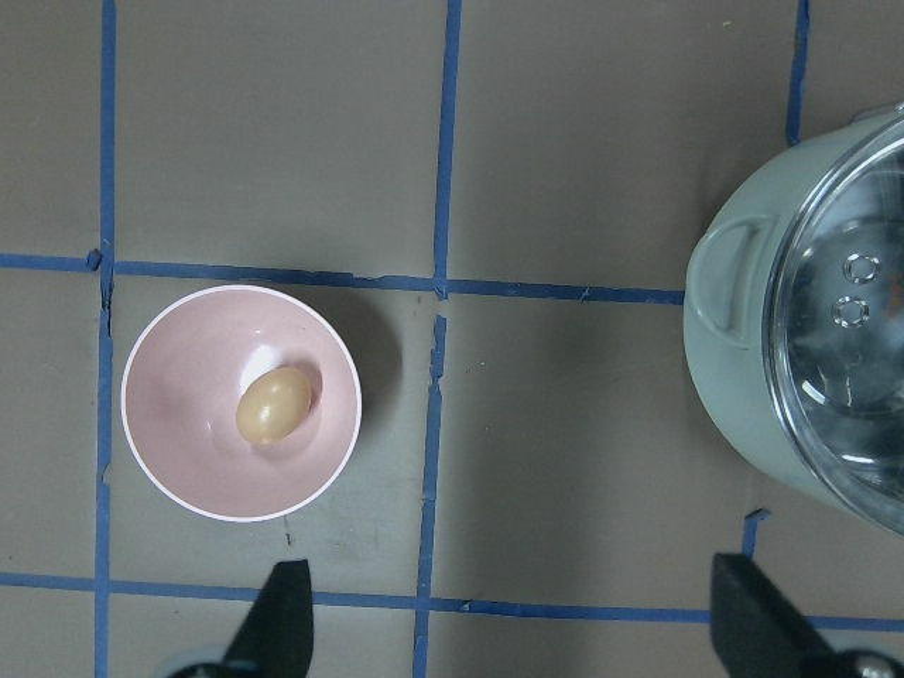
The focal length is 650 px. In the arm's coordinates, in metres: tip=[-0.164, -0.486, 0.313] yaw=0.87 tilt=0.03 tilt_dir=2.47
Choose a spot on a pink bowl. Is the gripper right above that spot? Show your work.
Pink bowl: at (195, 359)
Going straight down, the gripper lands at: (473, 386)
Gap right in the image: about -0.193 m
Gap up in the image: about 0.024 m
Image right, in the arm's axes = (cos(yaw), sin(yaw)) = (cos(0.87), sin(0.87)) = (0.645, 0.764)
Image up, in the arm's axes = (-sin(yaw), cos(yaw)) = (-0.764, 0.645)
Move = gap right * image right + gap up * image up = -0.193 * (0.645, 0.764) + 0.024 * (-0.764, 0.645) = (-0.143, -0.132) m
Goal = tip + move = (-0.164, -0.486) + (-0.143, -0.132) = (-0.307, -0.618) m
Distance to move = sqrt((-0.143)^2 + (-0.132)^2) = 0.195 m
Lined up (within 0.02 m)? 0.195 >= 0.02, so no
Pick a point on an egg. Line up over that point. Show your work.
Egg: at (274, 403)
Going straight down, the gripper lands at: (473, 386)
Gap right in the image: about -0.134 m
Gap up in the image: about -0.004 m
Image right, in the arm's axes = (cos(yaw), sin(yaw)) = (cos(0.87), sin(0.87)) = (0.645, 0.764)
Image up, in the arm's axes = (-sin(yaw), cos(yaw)) = (-0.764, 0.645)
Move = gap right * image right + gap up * image up = -0.134 * (0.645, 0.764) + (-0.004) * (-0.764, 0.645) = (-0.083, -0.105) m
Goal = tip + move = (-0.164, -0.486) + (-0.083, -0.105) = (-0.247, -0.591) m
Distance to move = sqrt((-0.083)^2 + (-0.105)^2) = 0.134 m
Lined up to begin with (within 0.02 m)? 0.134 >= 0.02, so no
